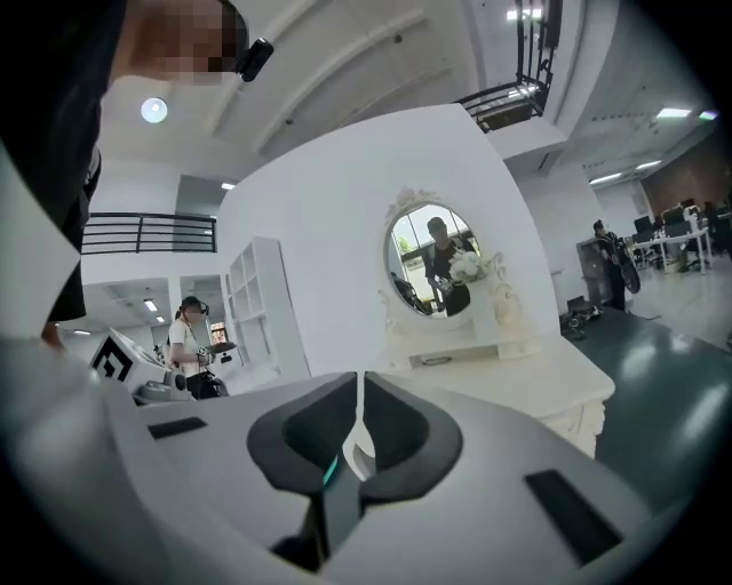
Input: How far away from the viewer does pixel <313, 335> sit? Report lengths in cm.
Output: 122.9 cm
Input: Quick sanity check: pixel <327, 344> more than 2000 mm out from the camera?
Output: no
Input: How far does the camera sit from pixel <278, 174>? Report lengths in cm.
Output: 137.6 cm
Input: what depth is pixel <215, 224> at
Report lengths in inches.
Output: 114.9 in
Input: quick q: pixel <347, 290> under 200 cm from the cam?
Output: yes
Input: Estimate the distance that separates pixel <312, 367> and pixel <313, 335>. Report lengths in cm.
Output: 28.8 cm
